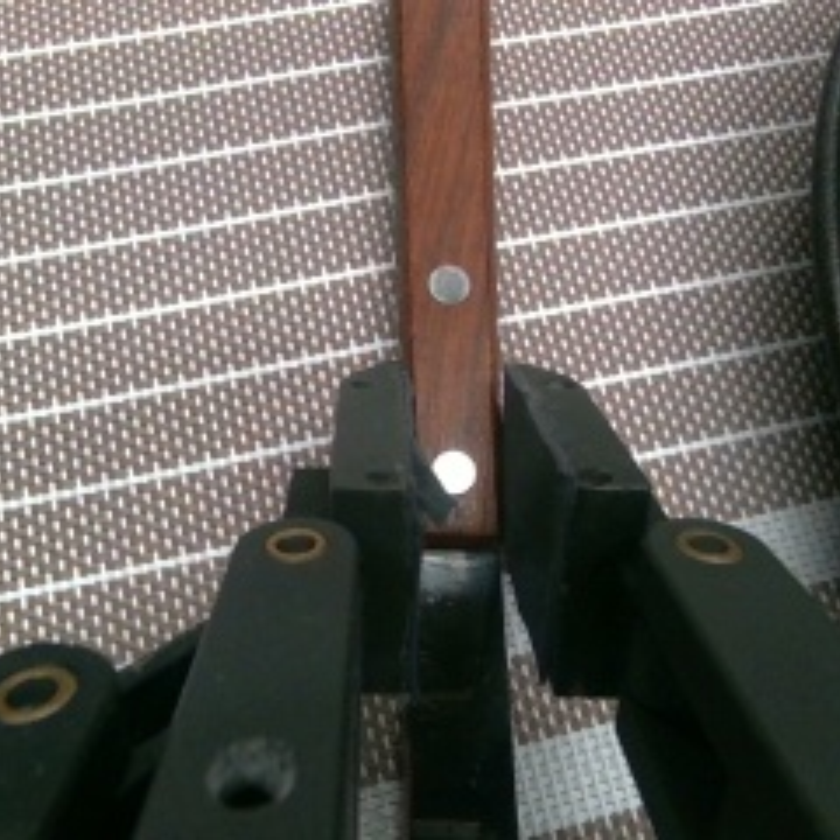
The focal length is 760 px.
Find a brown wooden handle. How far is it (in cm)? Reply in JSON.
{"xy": [446, 218], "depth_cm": 9.9}
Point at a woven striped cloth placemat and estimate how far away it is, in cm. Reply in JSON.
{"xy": [148, 141], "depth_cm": 12.6}
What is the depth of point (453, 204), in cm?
9.9
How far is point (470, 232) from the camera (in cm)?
9.8
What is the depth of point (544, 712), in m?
0.10
